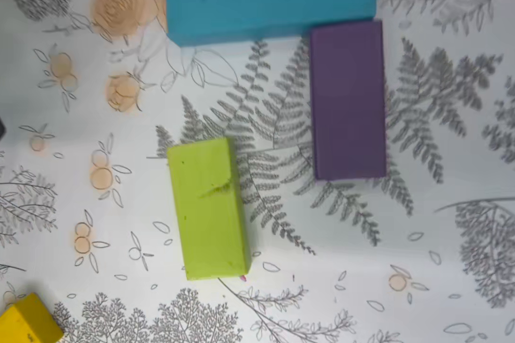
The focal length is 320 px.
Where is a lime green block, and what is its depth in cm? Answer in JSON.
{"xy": [202, 162], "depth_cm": 15.0}
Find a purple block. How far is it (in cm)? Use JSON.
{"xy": [345, 45], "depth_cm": 13.6}
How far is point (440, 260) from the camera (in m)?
0.147
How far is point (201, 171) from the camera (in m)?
0.150
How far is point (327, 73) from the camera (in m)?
0.138
